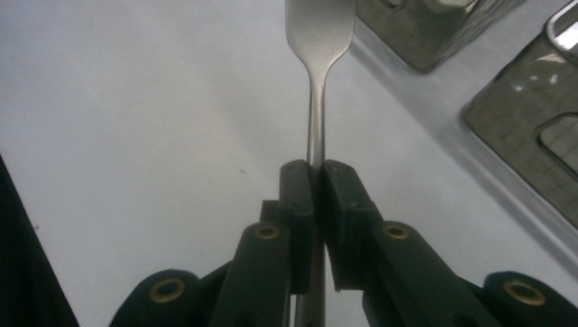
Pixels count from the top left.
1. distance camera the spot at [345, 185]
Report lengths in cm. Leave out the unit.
7.9
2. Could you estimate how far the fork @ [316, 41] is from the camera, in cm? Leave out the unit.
8.8
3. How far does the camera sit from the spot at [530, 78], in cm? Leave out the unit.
13.4
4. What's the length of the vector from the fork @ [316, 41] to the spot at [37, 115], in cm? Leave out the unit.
23.0
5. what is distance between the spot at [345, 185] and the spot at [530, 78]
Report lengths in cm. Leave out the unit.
11.9
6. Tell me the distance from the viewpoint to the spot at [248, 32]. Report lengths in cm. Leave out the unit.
22.3
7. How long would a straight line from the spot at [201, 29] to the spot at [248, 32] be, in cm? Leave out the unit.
3.8
